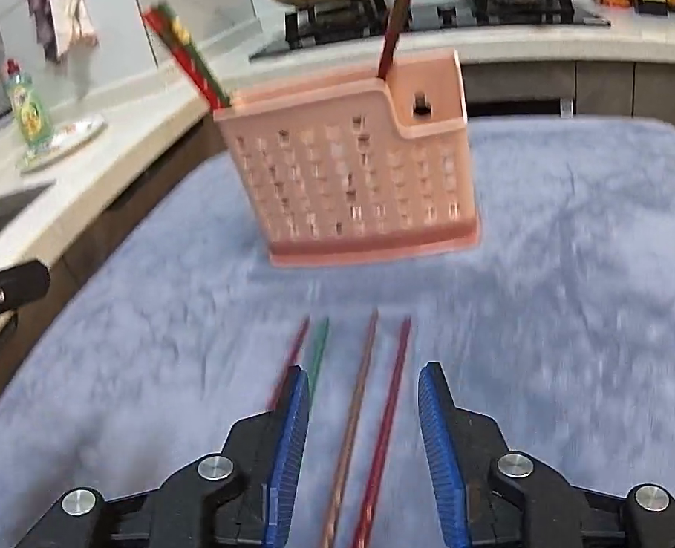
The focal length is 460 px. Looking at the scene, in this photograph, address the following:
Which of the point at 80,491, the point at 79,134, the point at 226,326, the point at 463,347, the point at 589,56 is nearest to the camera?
the point at 80,491

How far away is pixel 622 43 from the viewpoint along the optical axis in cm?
61.9

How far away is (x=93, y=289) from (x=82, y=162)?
28.1cm

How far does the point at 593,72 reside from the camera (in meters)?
0.678

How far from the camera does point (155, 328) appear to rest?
38.0 cm

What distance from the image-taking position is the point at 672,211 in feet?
1.079

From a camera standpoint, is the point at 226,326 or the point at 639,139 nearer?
the point at 226,326

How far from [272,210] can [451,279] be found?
0.153 m

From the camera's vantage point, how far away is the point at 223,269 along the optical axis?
1.388 feet

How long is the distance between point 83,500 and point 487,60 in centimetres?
82.6

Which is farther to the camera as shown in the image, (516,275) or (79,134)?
(79,134)

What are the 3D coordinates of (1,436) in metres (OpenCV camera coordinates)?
(-0.302, 0.145, 0.312)

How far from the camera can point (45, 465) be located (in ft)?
0.918

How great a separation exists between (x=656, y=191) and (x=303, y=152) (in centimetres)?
32.7

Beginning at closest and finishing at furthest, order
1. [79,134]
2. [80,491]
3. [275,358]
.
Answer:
[80,491] → [275,358] → [79,134]

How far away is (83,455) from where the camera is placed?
28.3cm

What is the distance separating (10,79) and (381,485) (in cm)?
112.2

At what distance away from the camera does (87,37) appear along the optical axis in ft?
2.624

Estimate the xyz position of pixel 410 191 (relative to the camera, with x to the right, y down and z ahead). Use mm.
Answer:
(54, -62, 337)

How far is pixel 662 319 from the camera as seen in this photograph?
0.820ft

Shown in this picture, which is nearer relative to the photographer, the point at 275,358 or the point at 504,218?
the point at 275,358

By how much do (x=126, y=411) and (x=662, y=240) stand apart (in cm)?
44.0

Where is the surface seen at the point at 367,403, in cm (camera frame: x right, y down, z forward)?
(1.8, 7.8, 27.0)
